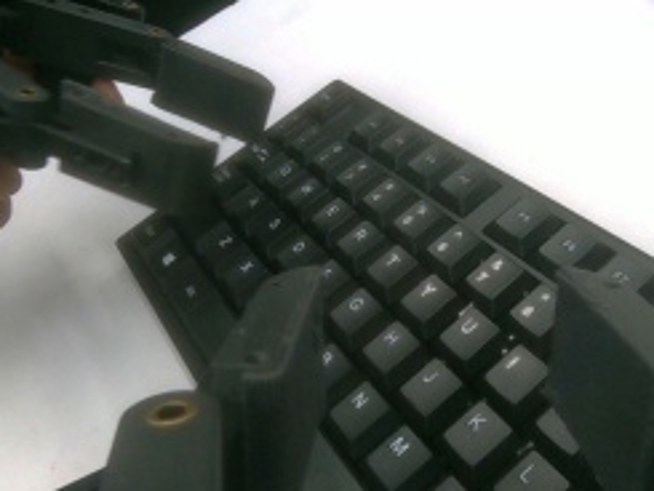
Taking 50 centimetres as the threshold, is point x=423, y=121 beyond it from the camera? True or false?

False.

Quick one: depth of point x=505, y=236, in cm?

18.2 centimetres.

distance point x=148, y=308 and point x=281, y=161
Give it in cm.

8.3 centimetres.

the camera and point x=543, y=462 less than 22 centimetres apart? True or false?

True.

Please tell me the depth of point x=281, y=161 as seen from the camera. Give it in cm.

25.1 centimetres.

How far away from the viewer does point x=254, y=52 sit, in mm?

365 millimetres.

